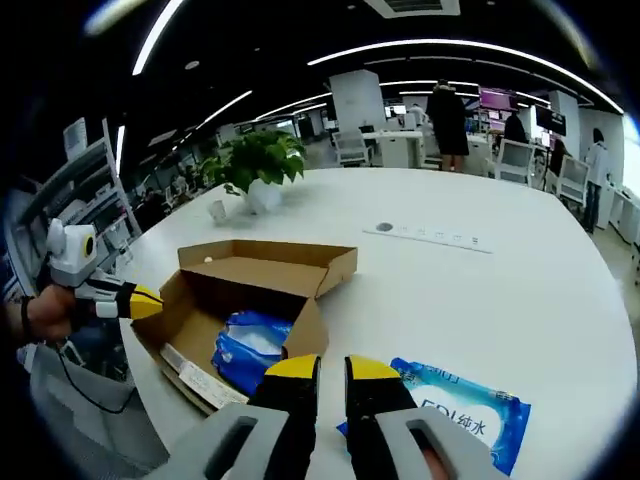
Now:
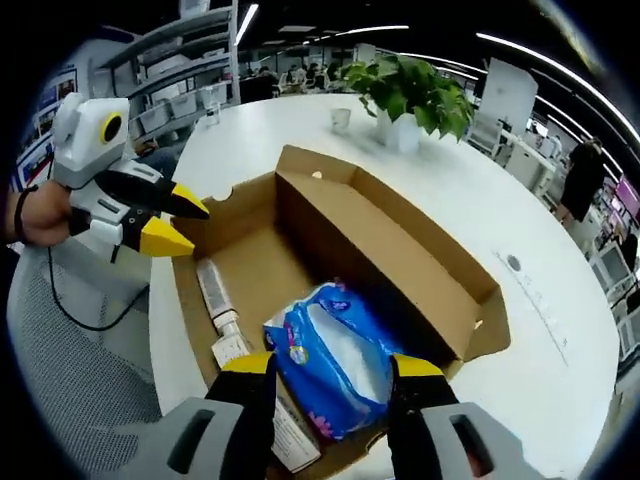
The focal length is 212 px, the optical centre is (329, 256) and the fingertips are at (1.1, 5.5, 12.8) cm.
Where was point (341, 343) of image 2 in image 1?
[248, 336]
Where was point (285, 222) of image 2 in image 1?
[201, 301]
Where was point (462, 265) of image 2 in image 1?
[317, 254]
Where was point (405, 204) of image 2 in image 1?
[272, 245]
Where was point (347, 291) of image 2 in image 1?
[245, 311]
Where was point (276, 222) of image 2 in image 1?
[197, 305]
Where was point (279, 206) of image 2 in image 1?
[193, 292]
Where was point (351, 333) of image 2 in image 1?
[252, 328]
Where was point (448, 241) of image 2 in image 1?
[306, 248]
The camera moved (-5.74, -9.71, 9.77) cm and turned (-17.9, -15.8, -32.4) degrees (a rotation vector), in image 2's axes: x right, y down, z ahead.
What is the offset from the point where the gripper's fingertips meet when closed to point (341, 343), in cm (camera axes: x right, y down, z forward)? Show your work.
In image 1: (248, 336)
Lens distortion: small
With the camera's turn undone = (248, 336) rotated by (17.9, 15.8, 32.4) degrees = (300, 232)
Shift in y = 232 - 343 = -111 px
Pixels from centre = 232 - 256 = -24 px
Depth = (focal length * move down - pixels from centre * move ahead) / shift = (212 * (-9.71) - (-24) * 9.77) / (-111) = (-2058.52 - (-234.48)) / (-111) = -1824.04 / (-111) = 16.4 cm
Right of the camera ~ 1.0 cm
Down from the camera ~ 7.1 cm
Offset = (right, down, depth) - fingertips = (1.0, 7.1, 16.4) - (1.1, 5.5, 12.8) = (-0.1, 1.6, 3.6) cm
Would the fingertips close on that exact spot? no
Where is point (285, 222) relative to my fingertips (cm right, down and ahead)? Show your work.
In image 1: (201, 301)
Lens distortion: too large to triangulate
Estimated depth ~ 30.3 cm
Right of the camera ~ -6.5 cm
Down from the camera ~ -5.0 cm
Offset = (right, down, depth) - fingertips = (-6.5, -5.0, 30.3) - (1.1, 5.5, 12.8) = (-7.6, -10.5, 17.5) cm
Would the fingertips close on that exact spot? no
